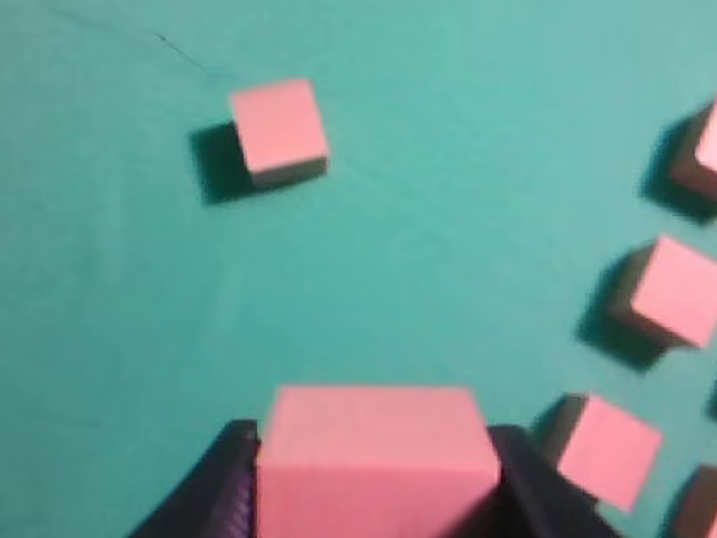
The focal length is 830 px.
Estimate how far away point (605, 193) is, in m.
0.340
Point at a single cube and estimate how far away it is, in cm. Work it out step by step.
Location: (276, 131)
Endpoints: (268, 85), (293, 182)
Apparent span = sqrt((293 - 268)^2 + (182 - 85)^2) = 100 px
True span: about 3.8 cm
Distance = focal length * true span / apparent span = 830 * 3.8 / 100 = 31.5 cm
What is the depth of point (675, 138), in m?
0.344
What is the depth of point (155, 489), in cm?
31.2
